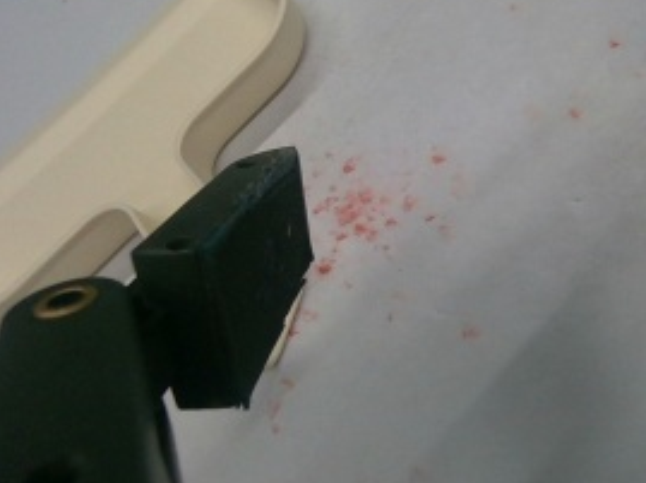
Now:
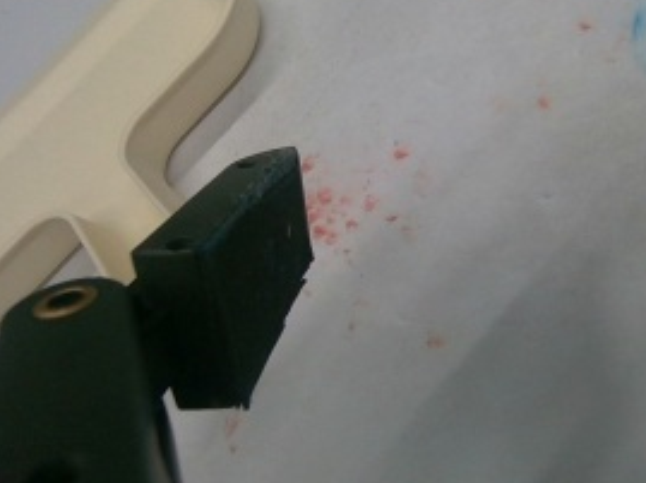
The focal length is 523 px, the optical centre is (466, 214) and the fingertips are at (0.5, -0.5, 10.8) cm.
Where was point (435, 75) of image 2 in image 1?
[472, 86]
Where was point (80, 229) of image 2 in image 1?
[137, 220]
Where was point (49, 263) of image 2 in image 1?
[107, 249]
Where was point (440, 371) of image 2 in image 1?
[474, 360]
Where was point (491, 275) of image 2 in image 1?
[523, 272]
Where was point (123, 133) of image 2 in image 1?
[178, 133]
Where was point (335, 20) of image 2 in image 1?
[376, 33]
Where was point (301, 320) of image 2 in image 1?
[342, 311]
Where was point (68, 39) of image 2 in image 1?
[122, 46]
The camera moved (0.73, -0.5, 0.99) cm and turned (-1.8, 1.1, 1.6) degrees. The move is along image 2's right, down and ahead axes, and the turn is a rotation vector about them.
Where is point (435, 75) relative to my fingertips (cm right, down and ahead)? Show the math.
Match in image 1: (472, 86)
Lens distortion: small
With the camera's turn undone = (472, 86) rotated by (1.8, -1.1, -1.6) degrees = (458, 68)
Disparity in x = 458 − 435 = 23 px
Pixels from centre = 458 − 466 = -8 px
Depth = (focal length × move right − pixels from centre × move ahead) / disparity = (523 × 0.73 − (-8) × 0.99) / 23 = (381.79 − (-7.92)) / 23 = 389.71 / 23 = 16.9 cm
Right of the camera = (x − centre x) × depth / focal length = (435 − 466) × 16.9 / 523 = -1.0 cm
Down from the camera = (y − centre y) × depth / focal length = (75 − 214) × 16.9 / 523 = -4.5 cm
Offset = (right, down, depth) − fingertips = (-1.0, -4.5, 16.9) − (0.5, -0.5, 10.8) = (-1.5, -4.0, 6.1) cm
Would the fingertips close on that exact spot? no
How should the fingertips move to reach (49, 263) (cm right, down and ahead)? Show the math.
Match in image 1: (107, 249)
Lens distortion: small
With the camera's turn undone = (107, 249) rotated by (1.8, -1.1, -1.6) degrees = (94, 243)
Disparity in x = 94 − 49 = 45 px
Pixels from centre = 94 − 466 = -372 px
Depth = (focal length × move right − pixels from centre × move ahead) / disparity = (523 × 0.73 − (-372) × 0.99) / 45 = (381.79 − (-368.28)) / 45 = 750.07 / 45 = 16.7 cm
Right of the camera ≈ -13.5 cm
Down from the camera ≈ 1.6 cm
Offset = (right, down, depth) − fingertips = (-13.5, 1.6, 16.7) − (0.5, -0.5, 10.8) = (-14.0, 2.1, 5.9) cm
Would the fingertips close on that exact spot? no
